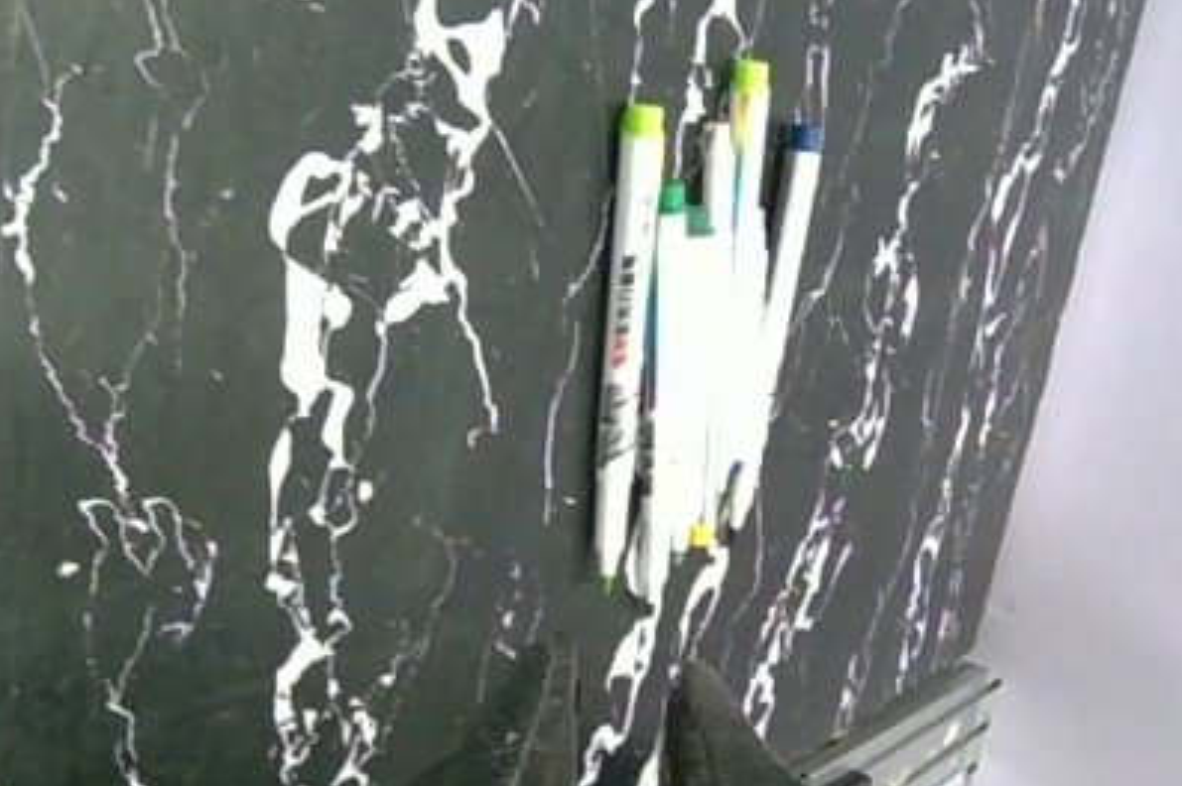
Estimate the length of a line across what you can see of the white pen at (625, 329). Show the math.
Actual size ≈ 12.9 cm
Endpoints: (604, 578), (645, 107)
Size in pixels = √((645 − 604)² + (578 − 107)²) = 473 px
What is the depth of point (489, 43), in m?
0.28
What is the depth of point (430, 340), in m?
0.29
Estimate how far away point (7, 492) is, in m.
0.21
